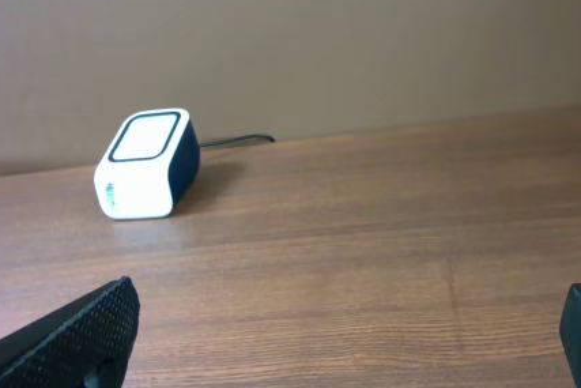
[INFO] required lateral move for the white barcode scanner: left
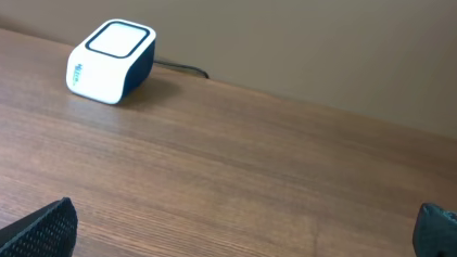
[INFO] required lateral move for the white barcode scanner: left
